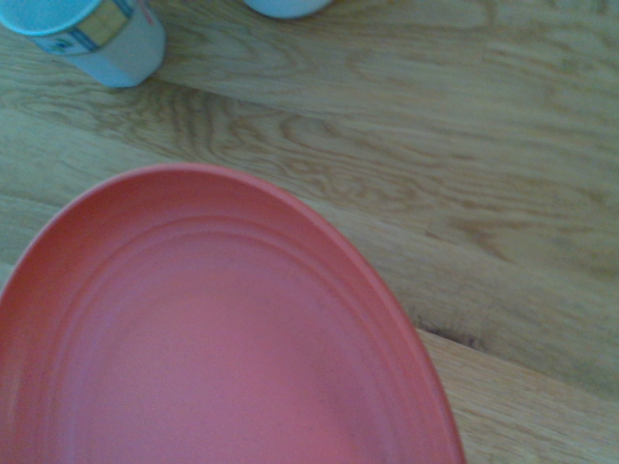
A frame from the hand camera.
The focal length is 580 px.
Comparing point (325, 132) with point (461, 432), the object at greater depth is point (325, 132).
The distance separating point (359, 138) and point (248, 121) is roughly 7.3 centimeters.
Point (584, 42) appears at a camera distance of 34.0 centimeters.
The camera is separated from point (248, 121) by 37.0 centimeters.
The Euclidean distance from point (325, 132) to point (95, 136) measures 15.5 centimeters.
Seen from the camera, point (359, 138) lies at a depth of 35.1 centimeters.
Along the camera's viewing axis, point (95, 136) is 39.0 centimeters out.
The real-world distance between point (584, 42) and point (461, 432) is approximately 22.9 centimeters.
